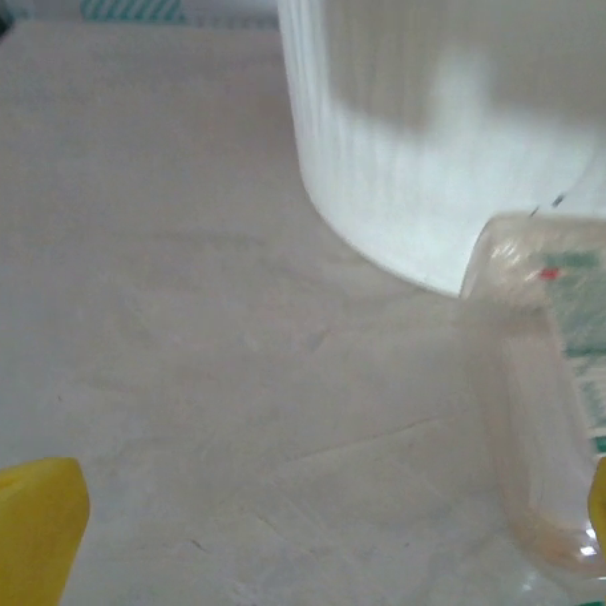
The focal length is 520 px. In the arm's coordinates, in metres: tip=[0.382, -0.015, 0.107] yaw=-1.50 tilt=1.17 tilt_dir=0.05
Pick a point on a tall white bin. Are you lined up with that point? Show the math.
Tall white bin: pixel (464, 95)
Where the gripper would land if lowered vertically: (328, 593)
Gap right in the image ≈ 0.040 m
Gap up in the image ≈ 0.112 m
Image right, in the arm's axes = (cos(yaw), sin(yaw)) = (cos(-1.50), sin(-1.50)) = (0.071, -0.997)
Image up, in the arm's axes = (-sin(yaw), cos(yaw)) = (0.997, 0.071)
Move = gap right × image right + gap up × image up = 0.040 × (0.071, -0.997) + 0.112 × (0.997, 0.071) = (0.115, -0.032) m
Target = tip + move = (0.382, -0.015) + (0.115, -0.032) = (0.497, -0.047) m
Distance to move = √(0.115² + (-0.032)²) = 0.119 m
Lined up (within 0.02 m)? 0.119 ≥ 0.02, so no
